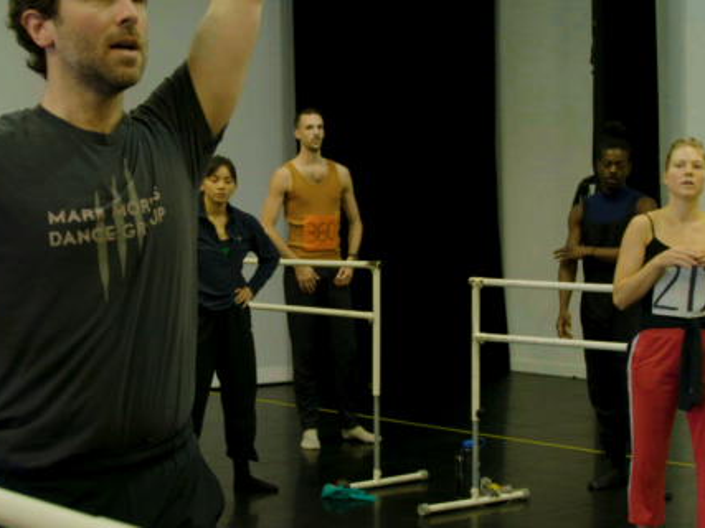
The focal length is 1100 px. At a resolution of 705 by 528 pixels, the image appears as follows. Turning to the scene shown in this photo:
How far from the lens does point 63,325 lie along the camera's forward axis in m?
1.30

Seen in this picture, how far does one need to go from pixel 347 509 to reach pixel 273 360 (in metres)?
3.78

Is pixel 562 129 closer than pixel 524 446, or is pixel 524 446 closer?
pixel 524 446

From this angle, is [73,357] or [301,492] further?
[301,492]

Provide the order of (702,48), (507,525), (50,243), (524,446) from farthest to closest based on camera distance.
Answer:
1. (702,48)
2. (524,446)
3. (507,525)
4. (50,243)

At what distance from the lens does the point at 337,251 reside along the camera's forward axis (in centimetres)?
558

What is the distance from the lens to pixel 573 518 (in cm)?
387

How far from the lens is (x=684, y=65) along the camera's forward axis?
6.89 metres

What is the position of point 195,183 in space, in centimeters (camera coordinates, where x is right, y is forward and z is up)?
(-22, 155, 11)

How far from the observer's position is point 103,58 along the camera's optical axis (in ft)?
4.50

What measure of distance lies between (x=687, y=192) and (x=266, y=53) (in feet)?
15.6

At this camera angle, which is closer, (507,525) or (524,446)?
(507,525)

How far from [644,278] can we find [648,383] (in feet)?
1.03

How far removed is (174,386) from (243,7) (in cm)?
54

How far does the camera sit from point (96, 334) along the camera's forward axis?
4.30ft

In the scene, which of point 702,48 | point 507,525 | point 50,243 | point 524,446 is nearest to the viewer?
point 50,243

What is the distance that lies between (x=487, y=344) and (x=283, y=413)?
2.15 m

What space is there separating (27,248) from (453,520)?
2848 millimetres

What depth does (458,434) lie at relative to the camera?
556 centimetres

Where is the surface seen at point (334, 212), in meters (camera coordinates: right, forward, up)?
(-0.09, 5.56, 0.26)

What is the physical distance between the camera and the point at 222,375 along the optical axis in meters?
4.34

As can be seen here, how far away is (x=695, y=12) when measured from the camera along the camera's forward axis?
6833mm

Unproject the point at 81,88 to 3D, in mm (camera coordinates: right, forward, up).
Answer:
(-345, 1385, 224)
